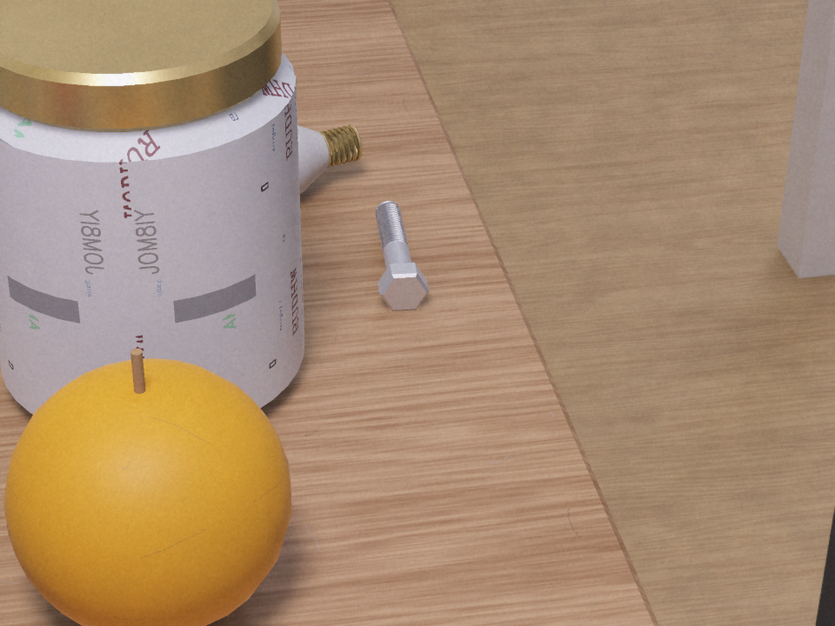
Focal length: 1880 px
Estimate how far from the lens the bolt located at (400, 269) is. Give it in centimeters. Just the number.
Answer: 53.7
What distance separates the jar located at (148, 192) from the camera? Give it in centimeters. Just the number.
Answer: 44.1
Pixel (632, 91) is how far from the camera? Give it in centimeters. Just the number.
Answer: 268.9
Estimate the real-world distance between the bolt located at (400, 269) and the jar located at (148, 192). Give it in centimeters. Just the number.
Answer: 11.4
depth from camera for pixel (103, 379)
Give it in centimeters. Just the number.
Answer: 41.2
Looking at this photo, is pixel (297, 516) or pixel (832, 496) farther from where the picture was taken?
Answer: pixel (832, 496)
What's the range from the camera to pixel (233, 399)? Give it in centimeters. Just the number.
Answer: 41.3
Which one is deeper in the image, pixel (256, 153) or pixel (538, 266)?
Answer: pixel (538, 266)
